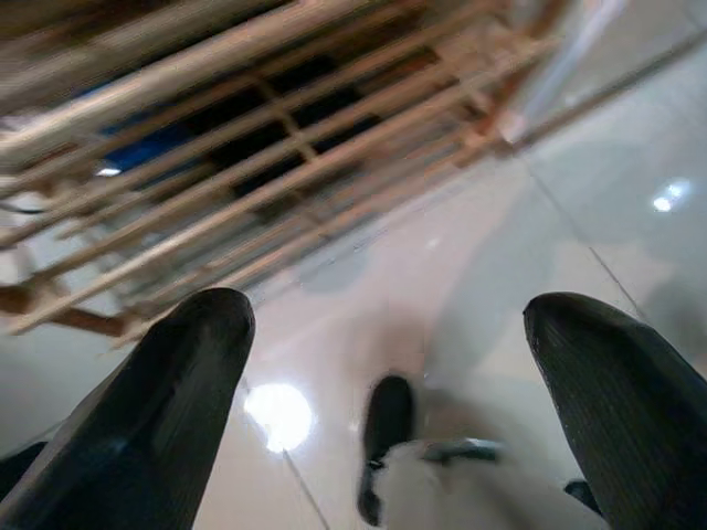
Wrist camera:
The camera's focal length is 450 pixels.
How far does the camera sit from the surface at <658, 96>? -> ~82.0 centimeters
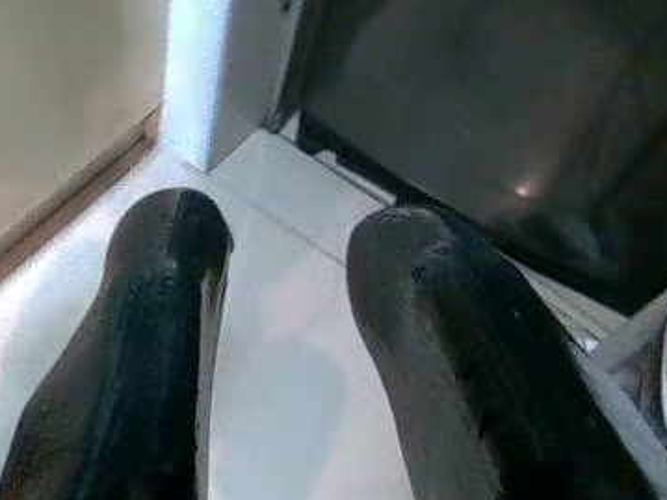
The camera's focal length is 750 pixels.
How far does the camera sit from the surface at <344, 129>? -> ~103.7 centimeters
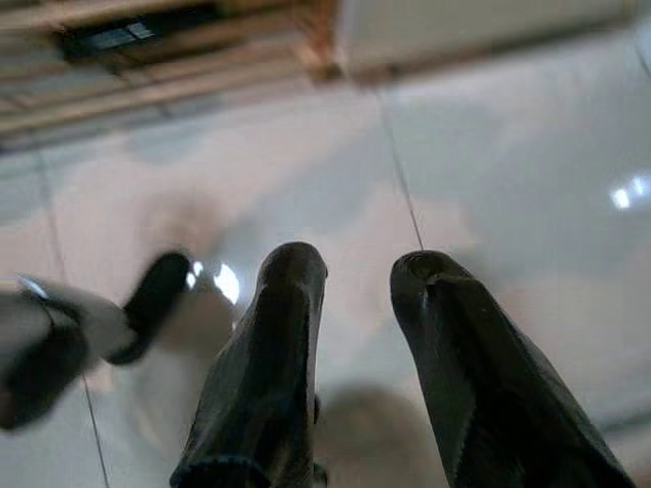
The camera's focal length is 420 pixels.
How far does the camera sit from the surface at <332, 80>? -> ~69.4 centimeters
